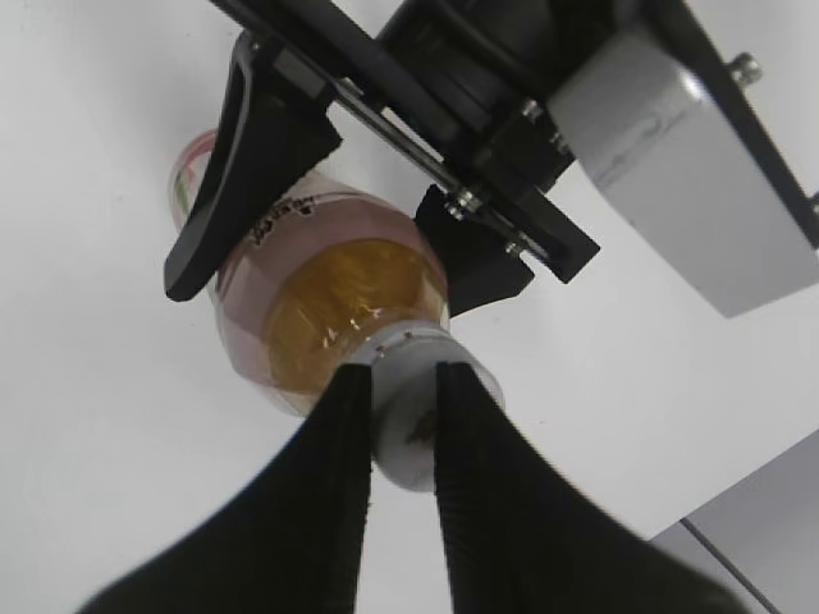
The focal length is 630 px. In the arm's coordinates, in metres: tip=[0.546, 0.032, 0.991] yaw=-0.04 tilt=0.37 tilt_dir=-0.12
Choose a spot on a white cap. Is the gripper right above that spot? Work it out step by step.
White cap: at (411, 424)
Where the gripper would land: (406, 415)
Offset right in the picture ≈ -0.002 m
Offset up in the picture ≈ 0.004 m
Picture right, in the arm's axes = (cos(yaw), sin(yaw)) = (cos(-0.04), sin(-0.04)) = (0.999, -0.040)
Picture up, in the arm's axes = (-sin(yaw), cos(yaw)) = (0.040, 0.999)
Move = offset right × picture right + offset up × picture up = -0.002 × (0.999, -0.040) + 0.004 × (0.040, 0.999) = (-0.002, 0.004) m
New position = tip + move = (0.546, 0.032) + (-0.002, 0.004) = (0.544, 0.036) m
Length of the move = √((-0.002)² + 0.004²) = 0.004 m
Lined up (within 0.02 m)? 0.004 < 0.02, so yes
